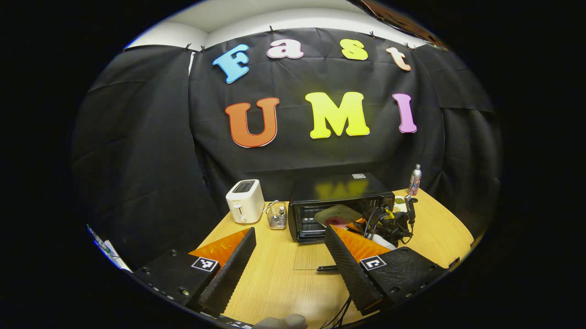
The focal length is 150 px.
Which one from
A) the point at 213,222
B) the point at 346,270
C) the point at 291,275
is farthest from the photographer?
the point at 213,222

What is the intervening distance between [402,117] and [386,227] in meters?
0.788

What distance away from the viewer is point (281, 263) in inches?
14.39

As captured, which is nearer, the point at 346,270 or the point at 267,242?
the point at 346,270

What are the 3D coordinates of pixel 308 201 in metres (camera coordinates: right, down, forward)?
(0.047, 0.108, 0.407)

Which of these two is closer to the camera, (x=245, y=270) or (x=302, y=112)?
(x=245, y=270)

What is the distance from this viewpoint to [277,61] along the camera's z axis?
64.1 centimetres

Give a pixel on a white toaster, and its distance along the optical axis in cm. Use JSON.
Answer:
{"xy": [245, 201], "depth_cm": 54.2}

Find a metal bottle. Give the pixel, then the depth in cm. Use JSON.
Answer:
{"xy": [415, 179], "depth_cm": 55.6}

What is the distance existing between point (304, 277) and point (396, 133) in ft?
3.030

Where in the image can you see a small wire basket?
(277, 214)

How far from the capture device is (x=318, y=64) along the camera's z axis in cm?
64.1

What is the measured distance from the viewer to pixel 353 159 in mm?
754

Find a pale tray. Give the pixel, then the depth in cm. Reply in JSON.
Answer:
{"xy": [336, 212], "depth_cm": 51.2}

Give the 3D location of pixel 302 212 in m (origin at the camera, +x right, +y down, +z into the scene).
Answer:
(0.038, 0.184, 0.514)

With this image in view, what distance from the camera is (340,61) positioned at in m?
0.626

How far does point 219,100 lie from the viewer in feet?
2.291

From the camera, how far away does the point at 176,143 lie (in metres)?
0.600

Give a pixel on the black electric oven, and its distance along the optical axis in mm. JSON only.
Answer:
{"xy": [338, 187], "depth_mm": 470}

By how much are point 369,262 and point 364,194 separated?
369mm

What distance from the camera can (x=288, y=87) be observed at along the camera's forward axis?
0.689 m

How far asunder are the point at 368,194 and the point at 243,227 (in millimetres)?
505
